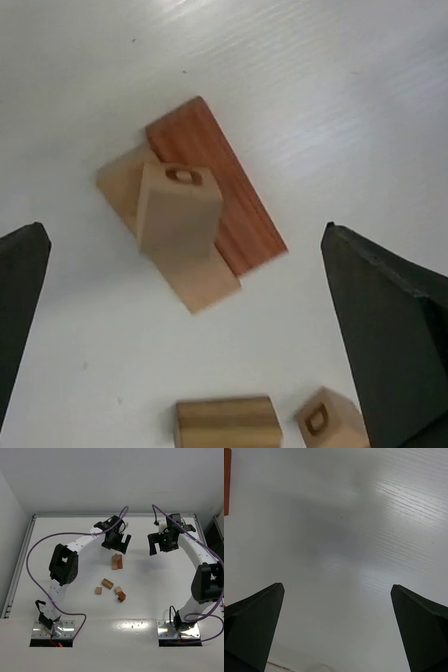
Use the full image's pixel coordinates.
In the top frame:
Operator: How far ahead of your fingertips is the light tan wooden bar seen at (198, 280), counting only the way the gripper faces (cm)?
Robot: 2.6 centimetres
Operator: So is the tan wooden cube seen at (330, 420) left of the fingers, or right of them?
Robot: right
